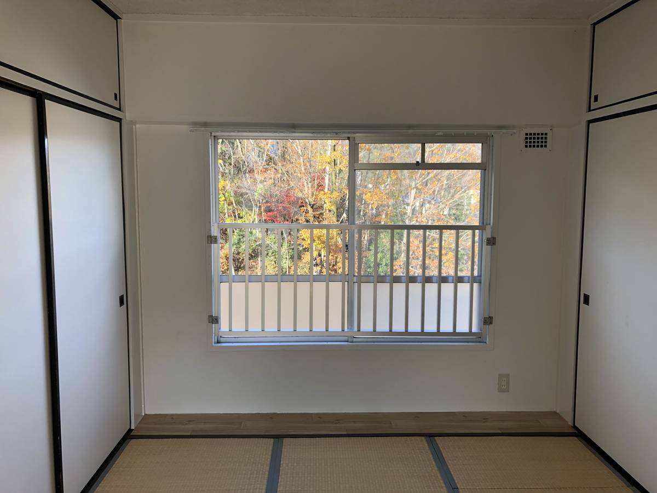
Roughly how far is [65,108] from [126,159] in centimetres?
67

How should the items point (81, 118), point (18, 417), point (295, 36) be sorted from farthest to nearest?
point (295, 36)
point (81, 118)
point (18, 417)

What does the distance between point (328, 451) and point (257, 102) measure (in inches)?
87.8

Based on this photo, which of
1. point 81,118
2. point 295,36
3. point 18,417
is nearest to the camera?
point 18,417

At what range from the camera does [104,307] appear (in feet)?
8.09

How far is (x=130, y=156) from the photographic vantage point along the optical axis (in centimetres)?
277

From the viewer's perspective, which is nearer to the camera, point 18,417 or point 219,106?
point 18,417

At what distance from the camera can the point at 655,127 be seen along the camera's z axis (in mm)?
2217

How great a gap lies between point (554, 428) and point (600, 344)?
26.6 inches

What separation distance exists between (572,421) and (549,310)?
750 mm

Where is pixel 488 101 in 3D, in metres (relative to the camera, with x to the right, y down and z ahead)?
(1.04, -0.95, 2.80)

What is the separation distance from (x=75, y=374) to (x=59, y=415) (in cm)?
21

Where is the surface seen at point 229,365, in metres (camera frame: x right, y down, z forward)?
(-0.70, 0.83, 3.01)

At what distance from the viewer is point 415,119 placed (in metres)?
2.80

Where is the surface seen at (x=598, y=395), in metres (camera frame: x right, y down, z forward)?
(1.67, 0.92, 2.66)

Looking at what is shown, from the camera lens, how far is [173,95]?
274 cm

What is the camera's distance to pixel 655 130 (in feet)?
7.27

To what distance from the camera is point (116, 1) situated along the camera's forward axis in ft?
8.17

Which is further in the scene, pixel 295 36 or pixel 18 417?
pixel 295 36

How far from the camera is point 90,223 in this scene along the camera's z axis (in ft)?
7.53

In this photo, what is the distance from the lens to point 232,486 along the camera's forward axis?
2.30m

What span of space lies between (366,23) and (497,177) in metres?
1.32

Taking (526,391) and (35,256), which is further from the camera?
(526,391)
